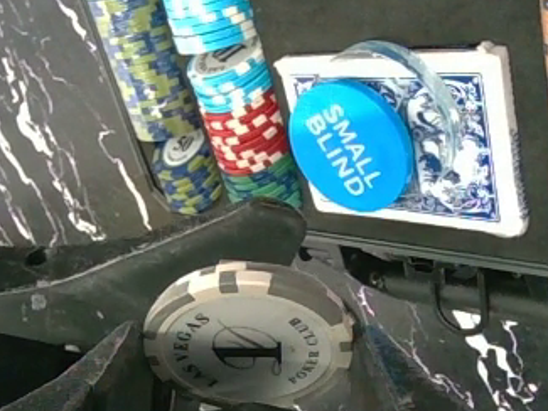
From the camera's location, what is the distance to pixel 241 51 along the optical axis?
0.296m

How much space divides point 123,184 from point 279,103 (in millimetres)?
234

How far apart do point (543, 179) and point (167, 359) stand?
153mm

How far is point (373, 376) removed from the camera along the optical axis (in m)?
0.114

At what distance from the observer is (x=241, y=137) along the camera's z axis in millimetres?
306

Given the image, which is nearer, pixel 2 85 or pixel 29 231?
pixel 2 85

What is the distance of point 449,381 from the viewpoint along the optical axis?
1.292 feet

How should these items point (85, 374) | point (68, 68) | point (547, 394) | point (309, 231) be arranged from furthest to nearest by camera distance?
point (68, 68), point (547, 394), point (309, 231), point (85, 374)

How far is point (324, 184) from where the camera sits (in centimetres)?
27.2

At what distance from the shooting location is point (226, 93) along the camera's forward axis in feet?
0.980

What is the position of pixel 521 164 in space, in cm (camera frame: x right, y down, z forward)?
(8.2, -1.3, 24.1)

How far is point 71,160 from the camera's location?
0.537 meters

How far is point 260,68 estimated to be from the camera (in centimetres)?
29.5

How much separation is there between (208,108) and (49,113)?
0.257 metres

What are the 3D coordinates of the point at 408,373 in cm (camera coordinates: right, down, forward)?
(2.1, 2.6, 11.0)

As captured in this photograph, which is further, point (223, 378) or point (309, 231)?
point (309, 231)

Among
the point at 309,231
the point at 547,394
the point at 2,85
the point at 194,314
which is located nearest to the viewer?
the point at 194,314

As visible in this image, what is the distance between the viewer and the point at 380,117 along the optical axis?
0.797 feet

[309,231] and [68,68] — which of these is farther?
[68,68]

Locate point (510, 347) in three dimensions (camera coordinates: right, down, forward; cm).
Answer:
(11.6, 7.0, 35.3)

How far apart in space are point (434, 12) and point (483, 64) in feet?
0.080

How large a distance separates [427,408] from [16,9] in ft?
1.519

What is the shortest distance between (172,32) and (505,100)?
0.449 feet
